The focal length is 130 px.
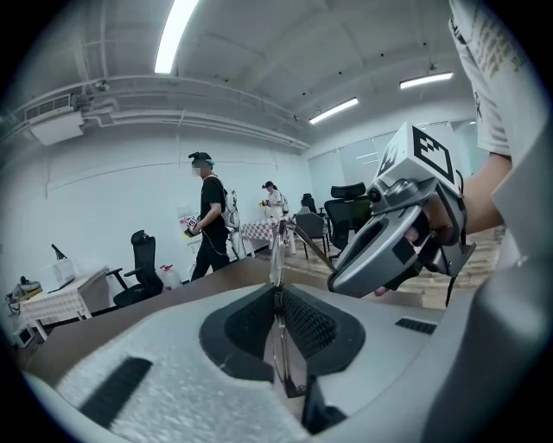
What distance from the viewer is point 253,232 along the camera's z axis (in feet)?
7.805

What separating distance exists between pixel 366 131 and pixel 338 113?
101.2 centimetres

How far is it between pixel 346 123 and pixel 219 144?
3445 mm

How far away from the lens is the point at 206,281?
1.757 ft

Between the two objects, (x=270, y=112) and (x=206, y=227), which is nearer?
(x=206, y=227)

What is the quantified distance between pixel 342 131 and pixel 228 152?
10.528 feet

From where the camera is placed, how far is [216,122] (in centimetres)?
192.6

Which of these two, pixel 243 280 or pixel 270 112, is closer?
pixel 243 280

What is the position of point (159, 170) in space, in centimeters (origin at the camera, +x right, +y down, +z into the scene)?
(-191.6, -79.4, 166.1)

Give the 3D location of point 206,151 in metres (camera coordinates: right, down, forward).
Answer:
(-1.370, -1.323, 2.232)

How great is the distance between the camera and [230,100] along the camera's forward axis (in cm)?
206.6

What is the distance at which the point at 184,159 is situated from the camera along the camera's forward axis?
195.0 cm

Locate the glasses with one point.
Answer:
[277, 247]

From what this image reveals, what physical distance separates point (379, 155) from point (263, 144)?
3.099 meters

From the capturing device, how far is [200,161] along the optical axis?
3.586 feet

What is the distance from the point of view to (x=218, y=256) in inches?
47.39

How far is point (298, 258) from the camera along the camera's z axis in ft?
7.443

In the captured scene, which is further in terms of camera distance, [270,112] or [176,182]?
[270,112]
